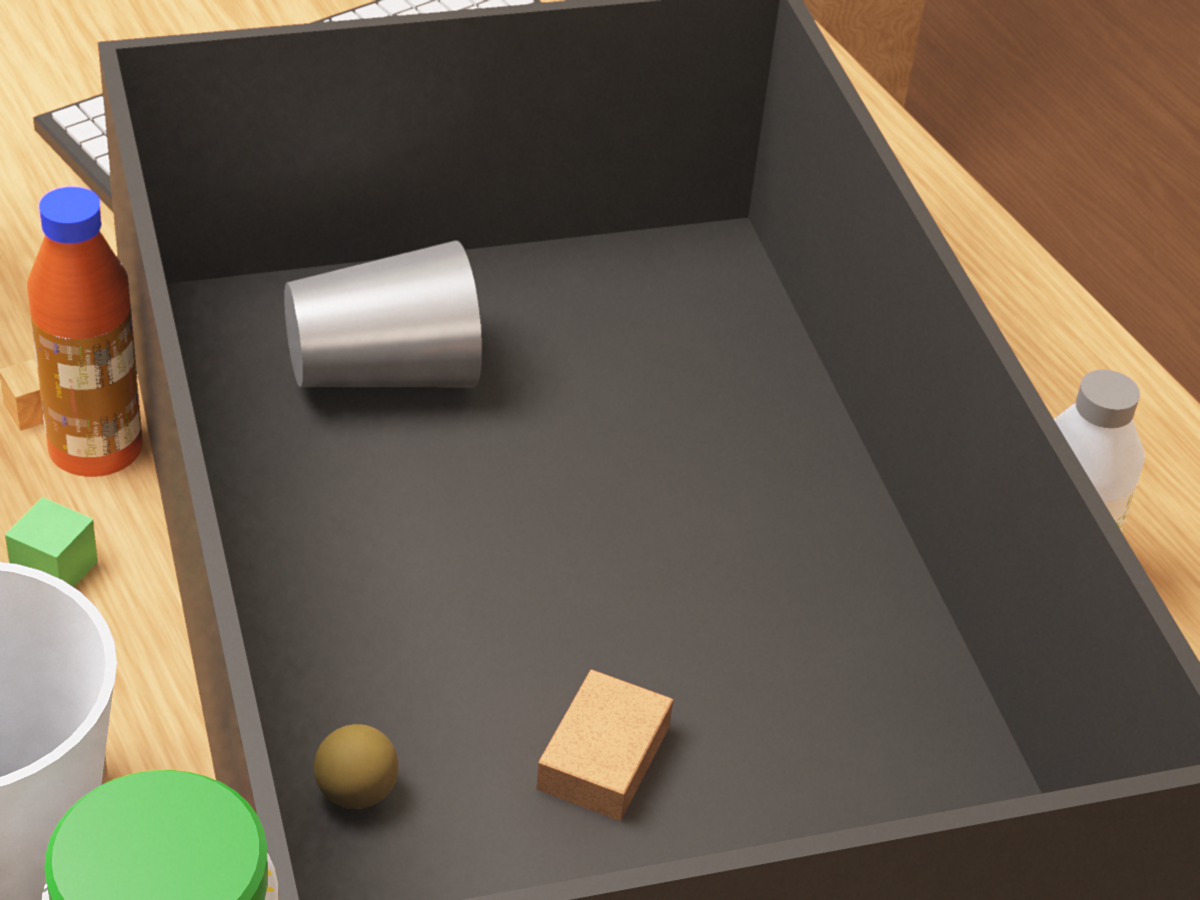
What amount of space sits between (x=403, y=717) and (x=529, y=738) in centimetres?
6.3

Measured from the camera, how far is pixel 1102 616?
41.06 inches

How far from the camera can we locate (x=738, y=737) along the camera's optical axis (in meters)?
1.147

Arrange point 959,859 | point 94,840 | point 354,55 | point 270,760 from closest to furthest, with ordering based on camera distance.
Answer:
point 94,840, point 959,859, point 270,760, point 354,55

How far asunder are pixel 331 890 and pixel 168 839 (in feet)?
1.556

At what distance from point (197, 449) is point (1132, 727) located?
1.427 feet

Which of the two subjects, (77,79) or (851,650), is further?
(77,79)

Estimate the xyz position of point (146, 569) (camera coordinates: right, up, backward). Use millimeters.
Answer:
(-237, -62, -1205)

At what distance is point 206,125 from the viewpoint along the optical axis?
1.300 meters

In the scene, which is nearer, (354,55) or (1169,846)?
(1169,846)

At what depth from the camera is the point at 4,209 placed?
1414 millimetres

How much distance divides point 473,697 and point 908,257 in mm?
323

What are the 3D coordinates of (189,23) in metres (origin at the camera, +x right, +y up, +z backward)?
(-0.280, 0.291, -1.575)

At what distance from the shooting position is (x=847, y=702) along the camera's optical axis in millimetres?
1168

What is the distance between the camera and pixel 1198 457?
1.327m

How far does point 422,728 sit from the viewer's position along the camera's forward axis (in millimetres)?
1136

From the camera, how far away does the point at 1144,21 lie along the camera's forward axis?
3.057 metres
